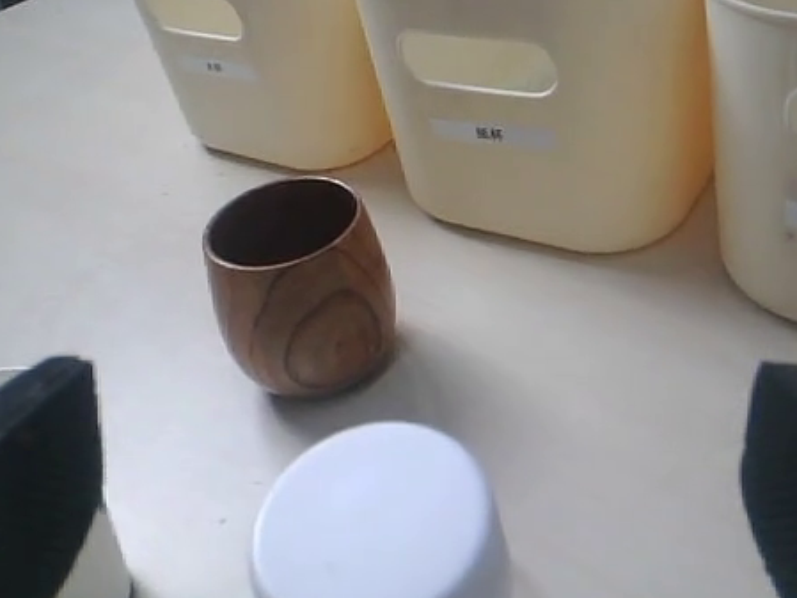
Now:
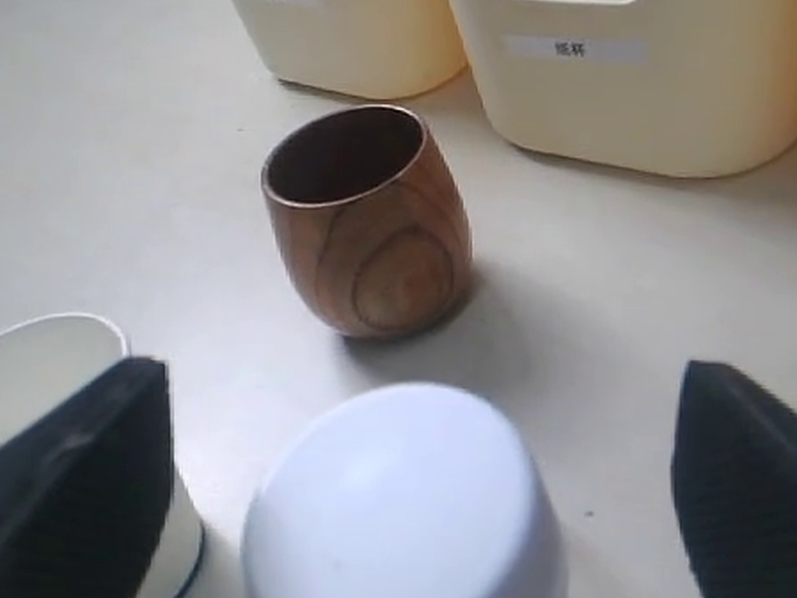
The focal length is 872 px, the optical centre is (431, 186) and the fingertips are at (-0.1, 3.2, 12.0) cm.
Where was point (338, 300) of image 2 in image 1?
[271, 359]
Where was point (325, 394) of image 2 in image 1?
[255, 451]
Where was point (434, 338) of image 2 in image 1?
[358, 397]
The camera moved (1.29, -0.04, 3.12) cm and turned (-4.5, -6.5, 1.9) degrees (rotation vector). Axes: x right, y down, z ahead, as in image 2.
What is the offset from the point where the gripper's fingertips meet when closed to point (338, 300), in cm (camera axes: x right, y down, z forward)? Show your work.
Match in image 1: (271, 359)
Lens distortion: small
With the camera's turn undone = (271, 359) rotated by (4.5, 6.5, -1.9) degrees = (377, 290)
Parallax in x = 377 - 338 = 39 px
Pixels from centre = 377 - 431 = -54 px
Depth = (focal length × move right - pixels from centre × move ahead) / parallax = (872 × 1.29 - (-54) × 3.12) / 39 = (1124.88 - (-168.48)) / 39 = 1293.36 / 39 = 33.2 cm
Right of the camera = (x - centre x) × depth / focal length = (338 - 431) × 33.2 / 872 = -3.5 cm
Down from the camera = (y - centre y) × depth / focal length = (300 - 186) × 33.2 / 872 = 4.3 cm
From the fingertips = (right, down, depth) - fingertips = (-3.5, 4.3, 33.2) - (-0.1, 3.2, 12.0) = (-3.4, 1.1, 21.2) cm
Between the fingers? no
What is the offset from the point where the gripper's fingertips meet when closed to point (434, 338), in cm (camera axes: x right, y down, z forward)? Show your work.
Match in image 1: (358, 397)
Lens distortion: small
With the camera's turn undone = (358, 397) rotated by (4.5, 6.5, -1.9) degrees = (463, 326)
Parallax in x = 463 - 434 = 29 px
Pixels from centre = 463 - 431 = 32 px
Depth = (focal length × move right - pixels from centre × move ahead) / parallax = (872 × 1.29 - 32 × 3.12) / 29 = (1124.88 - 99.84) / 29 = 1025.04 / 29 = 35.3 cm
Right of the camera = (x - centre x) × depth / focal length = (434 - 431) × 35.3 / 872 = 0.1 cm
Down from the camera = (y - centre y) × depth / focal length = (338 - 186) × 35.3 / 872 = 6.2 cm
From the fingertips = (right, down, depth) - fingertips = (0.1, 6.2, 35.3) - (-0.1, 3.2, 12.0) = (0.2, 3.0, 23.3) cm
Between the fingers? no
